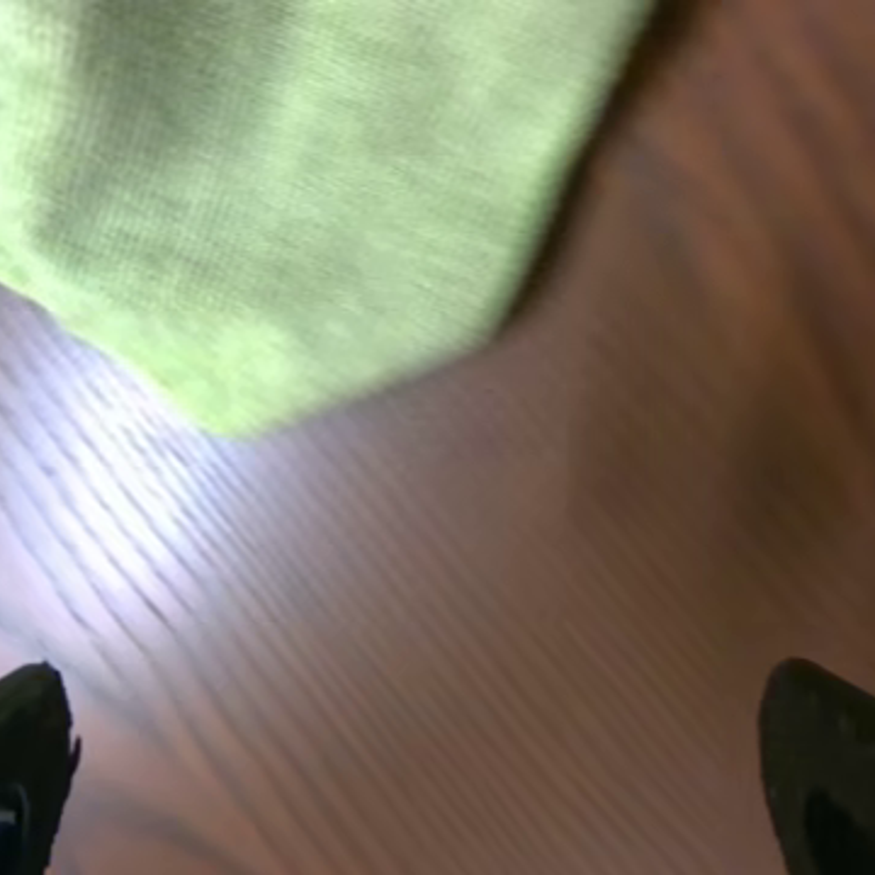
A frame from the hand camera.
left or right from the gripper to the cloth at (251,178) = left
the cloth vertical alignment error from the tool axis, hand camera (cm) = 5.1 up
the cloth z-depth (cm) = 16.8
